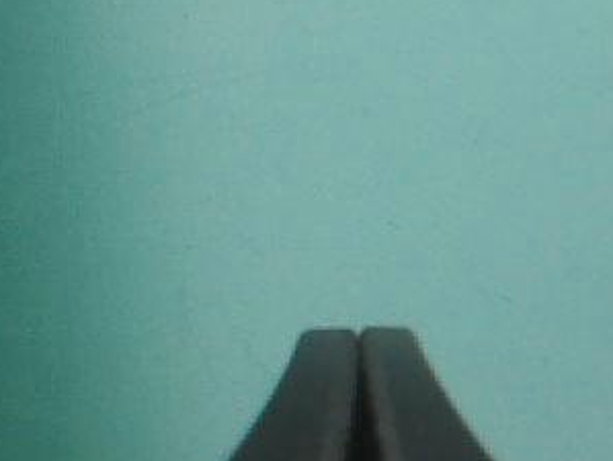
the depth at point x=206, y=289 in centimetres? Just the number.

34.6

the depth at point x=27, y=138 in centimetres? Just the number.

35.6

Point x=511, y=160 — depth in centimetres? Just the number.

37.8

